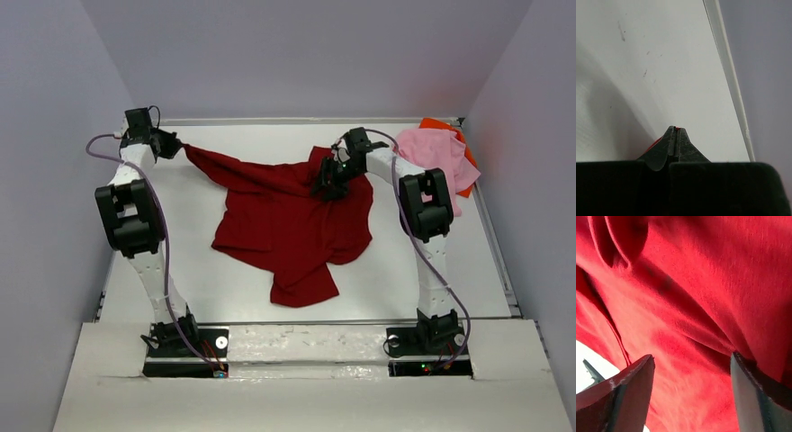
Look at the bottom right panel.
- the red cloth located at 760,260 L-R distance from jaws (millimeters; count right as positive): +30
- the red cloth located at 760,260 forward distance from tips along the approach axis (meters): 0.005
